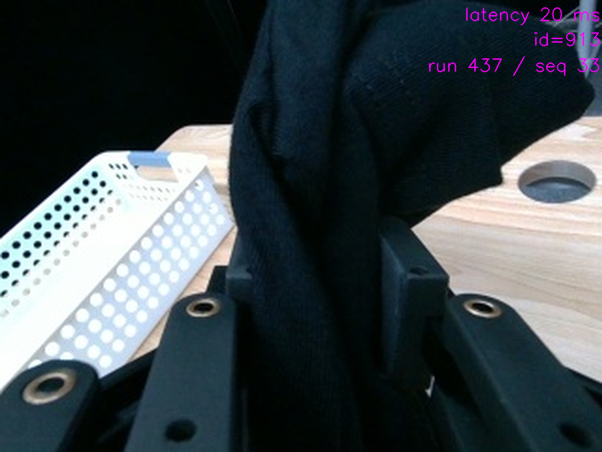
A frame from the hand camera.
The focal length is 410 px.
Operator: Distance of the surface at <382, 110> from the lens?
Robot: ~0.082 metres
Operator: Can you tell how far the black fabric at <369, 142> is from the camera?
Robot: ~0.084 metres
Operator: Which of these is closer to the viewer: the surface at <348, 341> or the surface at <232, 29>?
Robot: the surface at <348, 341>
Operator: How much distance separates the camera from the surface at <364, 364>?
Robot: ~0.083 metres
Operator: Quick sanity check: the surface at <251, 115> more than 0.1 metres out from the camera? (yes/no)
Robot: no
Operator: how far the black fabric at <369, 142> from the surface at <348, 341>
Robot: ~0.040 metres
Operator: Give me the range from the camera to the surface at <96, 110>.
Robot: ~1.154 metres
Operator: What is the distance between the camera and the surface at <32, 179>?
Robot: ~1.047 metres
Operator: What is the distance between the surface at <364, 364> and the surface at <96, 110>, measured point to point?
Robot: ~1.285 metres
